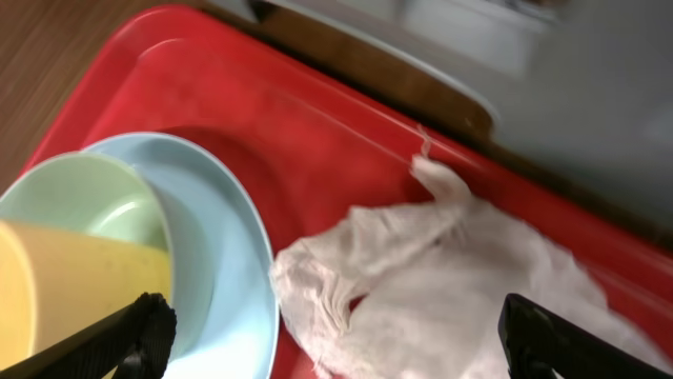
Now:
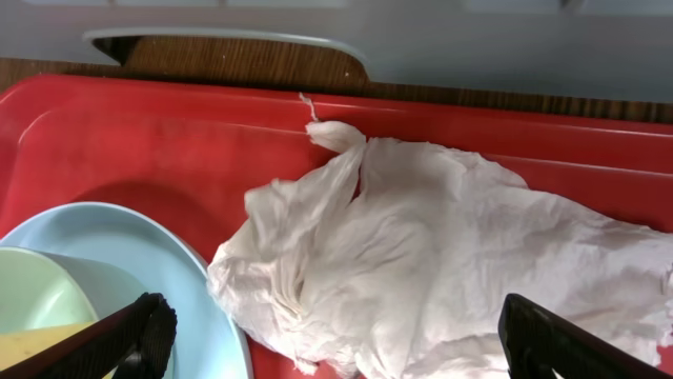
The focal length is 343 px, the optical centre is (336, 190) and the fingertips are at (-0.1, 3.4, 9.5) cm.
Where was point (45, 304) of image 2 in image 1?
[112, 212]
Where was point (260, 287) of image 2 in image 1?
[311, 286]
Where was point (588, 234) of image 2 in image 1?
out of view
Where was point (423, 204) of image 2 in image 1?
[499, 281]
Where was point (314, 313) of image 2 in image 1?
[356, 333]
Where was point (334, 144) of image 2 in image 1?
[434, 187]
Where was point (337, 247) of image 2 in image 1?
[403, 287]
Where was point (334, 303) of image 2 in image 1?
[377, 334]
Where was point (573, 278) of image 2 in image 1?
out of view
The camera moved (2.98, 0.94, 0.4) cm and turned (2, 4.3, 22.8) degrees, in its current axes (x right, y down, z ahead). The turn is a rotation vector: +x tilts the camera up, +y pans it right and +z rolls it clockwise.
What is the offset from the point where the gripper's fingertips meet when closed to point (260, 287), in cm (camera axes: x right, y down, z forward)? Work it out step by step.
Match in image 1: (311, 286)
Lens distortion: small
Corrected for the turn = (311, 286) rotated by (-2, -4.3, -22.8) degrees = (327, 306)
Parallax in x = 327 − 260 = 67 px
Pixels from centre = 327 − 336 = -9 px
Depth = (focal length × move right − pixels from centre × move ahead) / parallax = (343 × 2.98 − (-9) × 0.4) / 67 = (1022.14 − (-3.6)) / 67 = 1025.74 / 67 = 15.3 cm
Right of the camera = (x − centre x) × depth / focal length = (260 − 336) × 15.3 / 343 = -3.4 cm
Down from the camera = (y − centre y) × depth / focal length = (287 − 190) × 15.3 / 343 = 4.3 cm
From the fingertips = (right, down, depth) − fingertips = (-3.4, 4.3, 15.3) − (-0.1, 3.4, 9.5) = (-3.3, 0.9, 5.8) cm
Between the fingers? no
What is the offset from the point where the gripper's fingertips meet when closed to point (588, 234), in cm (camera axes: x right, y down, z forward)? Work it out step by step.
Match in image 1: out of view, so can't triangulate
Depth ≈ 12.1 cm
Right of the camera = (x − centre x) × depth / focal length = (588 − 336) × 12.1 / 343 = 8.9 cm
Down from the camera = (y − centre y) × depth / focal length = (234 − 190) × 12.1 / 343 = 1.6 cm
From the fingertips = (right, down, depth) − fingertips = (8.9, 1.6, 12.1) − (-0.1, 3.4, 9.5) = (9.0, -1.8, 2.6) cm
Between the fingers? no
